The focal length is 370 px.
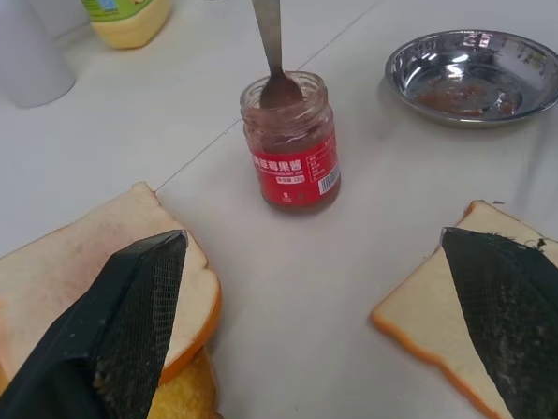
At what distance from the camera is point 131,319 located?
67 mm

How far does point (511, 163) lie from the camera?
26.2cm

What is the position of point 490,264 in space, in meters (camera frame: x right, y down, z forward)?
(0.046, 0.012, 0.079)

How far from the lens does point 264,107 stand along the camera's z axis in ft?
0.697

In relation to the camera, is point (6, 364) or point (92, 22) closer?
point (6, 364)

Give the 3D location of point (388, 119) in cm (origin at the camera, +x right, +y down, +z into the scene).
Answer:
(9.4, -7.7, 31.6)

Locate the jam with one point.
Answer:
[293, 143]

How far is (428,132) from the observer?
0.297 meters

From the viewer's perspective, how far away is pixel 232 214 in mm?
272

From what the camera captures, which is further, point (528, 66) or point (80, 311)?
point (528, 66)

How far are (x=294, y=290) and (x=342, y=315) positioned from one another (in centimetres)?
3.2

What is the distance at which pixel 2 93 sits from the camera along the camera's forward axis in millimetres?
466

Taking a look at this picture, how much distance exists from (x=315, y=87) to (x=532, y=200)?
161 mm

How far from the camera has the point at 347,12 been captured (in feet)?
1.556

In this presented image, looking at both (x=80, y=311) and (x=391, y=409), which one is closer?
(x=80, y=311)

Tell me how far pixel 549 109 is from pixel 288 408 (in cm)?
30.3

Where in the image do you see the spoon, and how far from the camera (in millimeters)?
[268, 51], 188 millimeters

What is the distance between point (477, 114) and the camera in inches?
11.72

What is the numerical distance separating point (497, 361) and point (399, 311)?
0.381 feet
